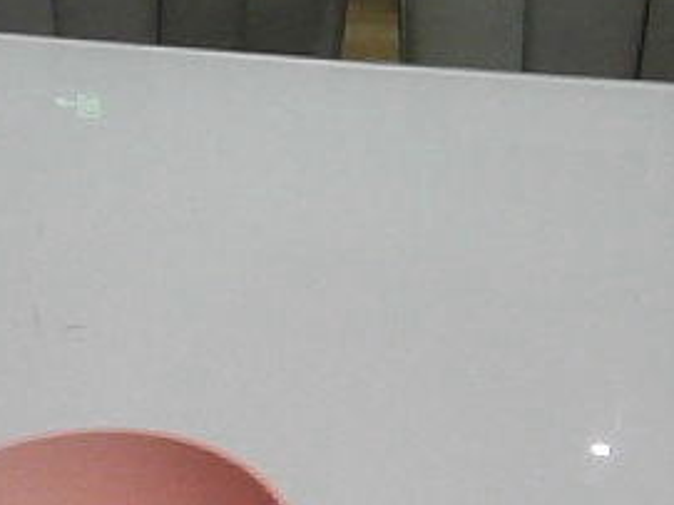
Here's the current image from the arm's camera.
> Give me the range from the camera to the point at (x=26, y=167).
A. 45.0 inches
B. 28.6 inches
B
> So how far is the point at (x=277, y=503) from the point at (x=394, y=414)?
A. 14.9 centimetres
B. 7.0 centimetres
A
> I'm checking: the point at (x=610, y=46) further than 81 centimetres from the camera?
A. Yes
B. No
A
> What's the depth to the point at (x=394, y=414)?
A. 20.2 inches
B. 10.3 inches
A
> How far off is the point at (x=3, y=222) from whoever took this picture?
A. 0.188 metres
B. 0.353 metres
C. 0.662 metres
C
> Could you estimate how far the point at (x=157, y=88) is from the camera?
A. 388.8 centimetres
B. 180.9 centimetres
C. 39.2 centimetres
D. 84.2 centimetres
D
